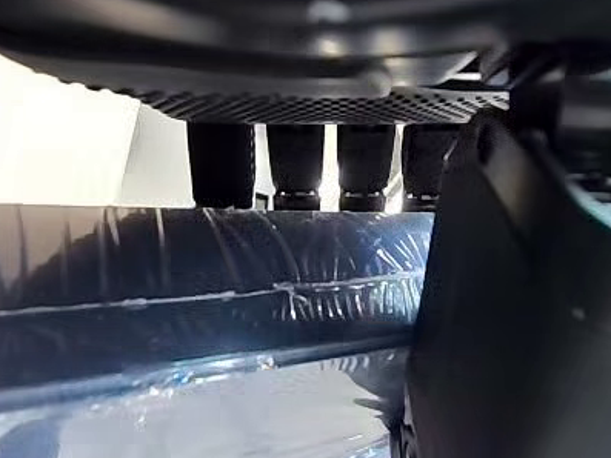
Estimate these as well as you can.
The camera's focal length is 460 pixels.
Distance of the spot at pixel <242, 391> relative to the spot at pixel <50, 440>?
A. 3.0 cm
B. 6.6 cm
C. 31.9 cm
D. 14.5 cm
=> A
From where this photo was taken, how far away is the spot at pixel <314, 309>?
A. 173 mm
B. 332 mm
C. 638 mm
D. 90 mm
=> D
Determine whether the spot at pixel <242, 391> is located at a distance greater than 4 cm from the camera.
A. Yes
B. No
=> A
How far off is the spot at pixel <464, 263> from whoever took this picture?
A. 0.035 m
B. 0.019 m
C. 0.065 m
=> C
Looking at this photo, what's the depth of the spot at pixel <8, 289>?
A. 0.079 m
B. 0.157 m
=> A
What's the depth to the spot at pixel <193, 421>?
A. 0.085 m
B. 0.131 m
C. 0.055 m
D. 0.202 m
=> A
